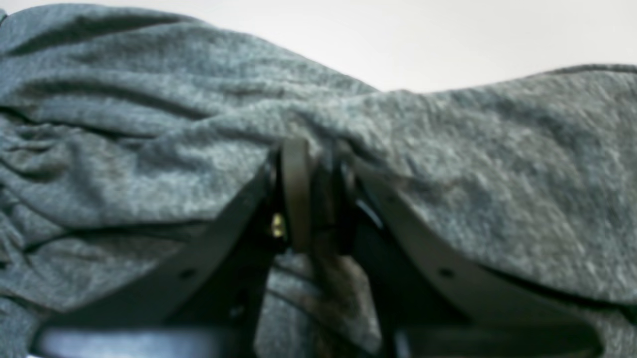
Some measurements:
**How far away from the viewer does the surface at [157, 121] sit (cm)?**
13.4 centimeters

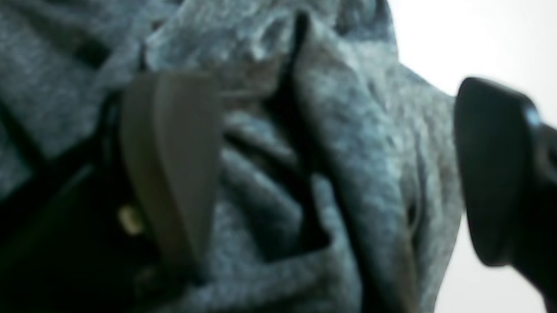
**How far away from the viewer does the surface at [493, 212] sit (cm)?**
7.8 centimeters

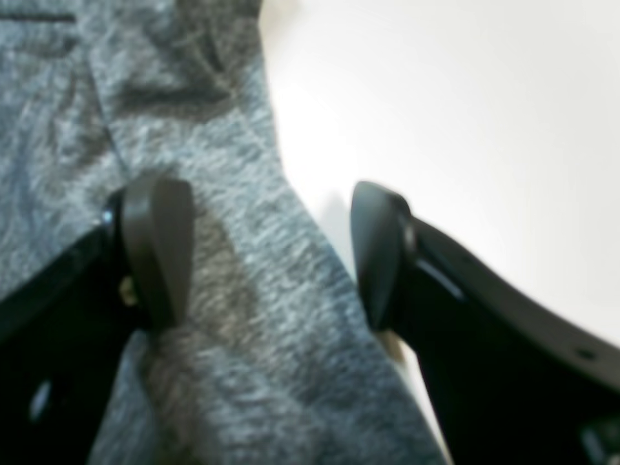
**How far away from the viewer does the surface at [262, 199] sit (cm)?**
10.1 centimeters

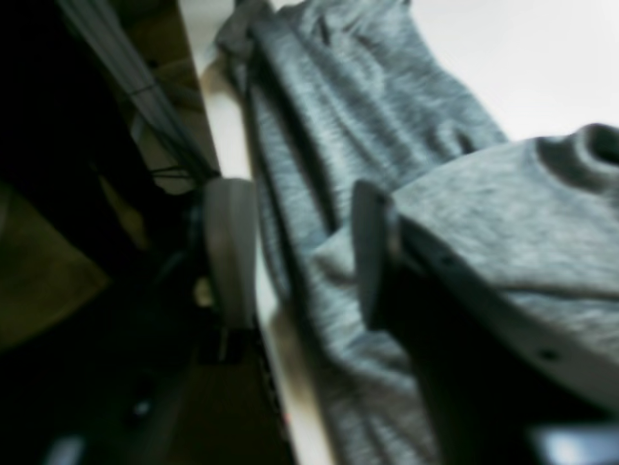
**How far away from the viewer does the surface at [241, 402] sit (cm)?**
93.4 centimeters

